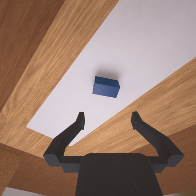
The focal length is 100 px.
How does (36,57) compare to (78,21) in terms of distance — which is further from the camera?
(36,57)

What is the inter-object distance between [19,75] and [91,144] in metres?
0.950

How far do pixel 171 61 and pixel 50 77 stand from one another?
320 mm

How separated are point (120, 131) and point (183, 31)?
14.23 inches

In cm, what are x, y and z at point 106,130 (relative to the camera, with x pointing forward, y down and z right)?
(42.9, 13.3, 3.4)

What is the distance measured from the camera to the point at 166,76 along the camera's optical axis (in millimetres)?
288

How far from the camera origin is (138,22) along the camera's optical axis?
218mm

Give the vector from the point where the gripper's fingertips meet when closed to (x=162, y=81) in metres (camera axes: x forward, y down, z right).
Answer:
(0.155, -0.071, 0.170)

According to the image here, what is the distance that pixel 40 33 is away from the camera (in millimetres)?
776

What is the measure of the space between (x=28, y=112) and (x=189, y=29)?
507mm

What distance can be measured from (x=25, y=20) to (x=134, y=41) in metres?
0.872

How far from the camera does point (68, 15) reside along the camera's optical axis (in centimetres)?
21.3

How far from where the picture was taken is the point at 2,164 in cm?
166.9

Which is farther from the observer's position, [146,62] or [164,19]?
[146,62]

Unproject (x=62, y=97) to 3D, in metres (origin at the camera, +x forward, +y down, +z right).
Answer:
(0.332, -0.003, -0.112)

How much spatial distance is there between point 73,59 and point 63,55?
0.084ft

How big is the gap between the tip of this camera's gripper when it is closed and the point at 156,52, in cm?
21.4

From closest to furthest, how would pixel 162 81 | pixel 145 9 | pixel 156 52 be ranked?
1. pixel 145 9
2. pixel 156 52
3. pixel 162 81

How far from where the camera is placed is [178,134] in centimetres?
146.5

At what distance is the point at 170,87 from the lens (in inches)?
12.11

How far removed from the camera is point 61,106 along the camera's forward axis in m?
0.355

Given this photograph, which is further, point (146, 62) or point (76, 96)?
point (76, 96)

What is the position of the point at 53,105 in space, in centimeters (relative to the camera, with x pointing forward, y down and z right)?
(35.3, 2.5, -15.1)

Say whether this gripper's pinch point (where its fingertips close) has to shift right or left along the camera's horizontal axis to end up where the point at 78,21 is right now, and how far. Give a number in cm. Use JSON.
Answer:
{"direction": "left", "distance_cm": 5.4}

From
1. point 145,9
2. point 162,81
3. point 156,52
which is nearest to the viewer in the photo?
point 145,9

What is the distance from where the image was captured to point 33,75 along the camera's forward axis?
292mm
